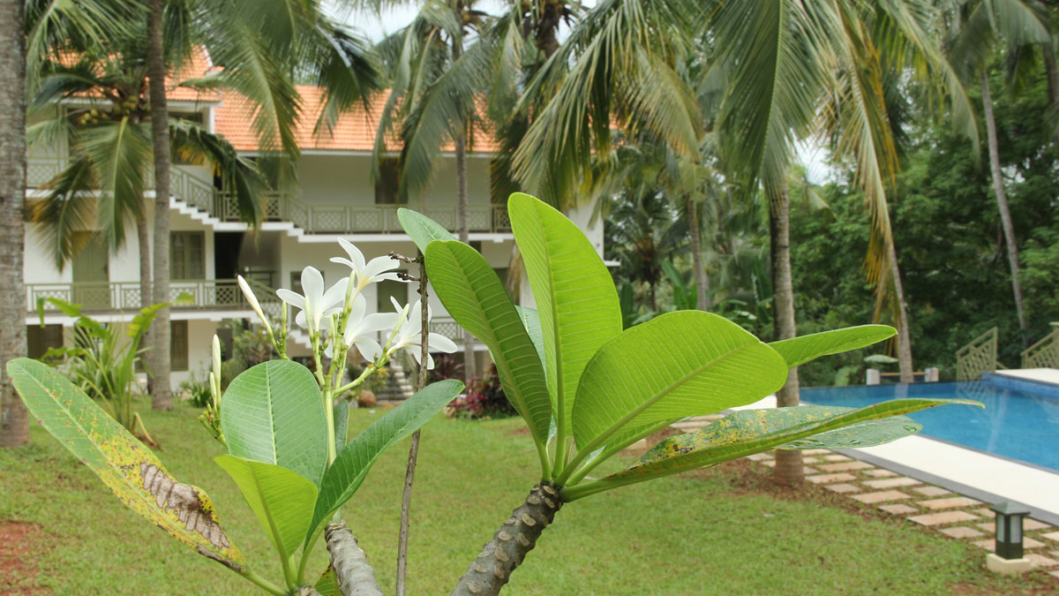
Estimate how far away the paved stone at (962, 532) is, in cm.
563.3
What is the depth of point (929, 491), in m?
6.730
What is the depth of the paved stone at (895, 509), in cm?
621.1
